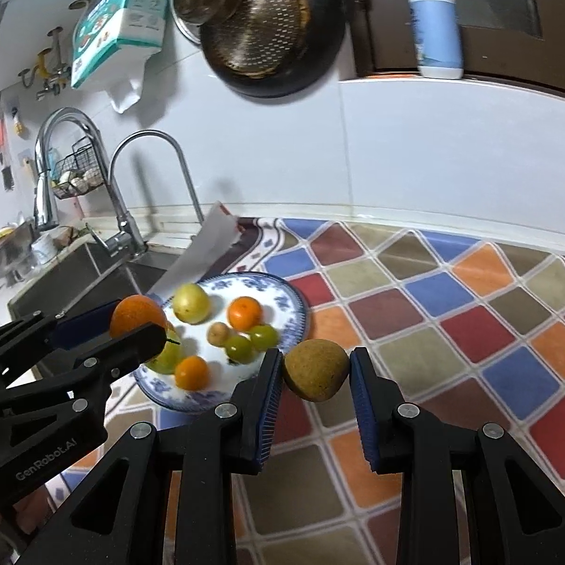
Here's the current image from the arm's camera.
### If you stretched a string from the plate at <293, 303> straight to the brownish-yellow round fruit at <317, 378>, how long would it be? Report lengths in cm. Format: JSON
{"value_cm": 23.0}

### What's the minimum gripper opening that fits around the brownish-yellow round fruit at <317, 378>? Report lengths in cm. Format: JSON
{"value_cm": 2.7}

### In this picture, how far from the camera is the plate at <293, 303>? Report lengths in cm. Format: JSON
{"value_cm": 33.4}

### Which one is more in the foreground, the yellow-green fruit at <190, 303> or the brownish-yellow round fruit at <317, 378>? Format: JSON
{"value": "brownish-yellow round fruit"}

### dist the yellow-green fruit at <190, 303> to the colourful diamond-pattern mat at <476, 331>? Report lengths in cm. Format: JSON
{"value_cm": 32.4}

